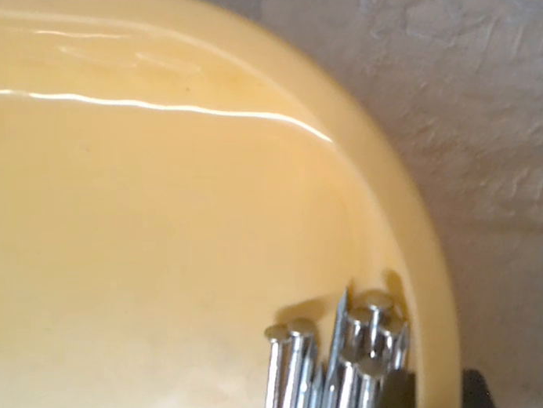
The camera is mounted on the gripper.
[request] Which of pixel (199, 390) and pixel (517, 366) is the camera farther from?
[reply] pixel (199, 390)
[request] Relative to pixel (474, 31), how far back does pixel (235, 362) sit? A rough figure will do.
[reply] 4 centimeters
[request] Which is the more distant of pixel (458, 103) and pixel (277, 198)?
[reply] pixel (277, 198)
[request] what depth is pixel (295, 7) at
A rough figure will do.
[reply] 15 centimeters
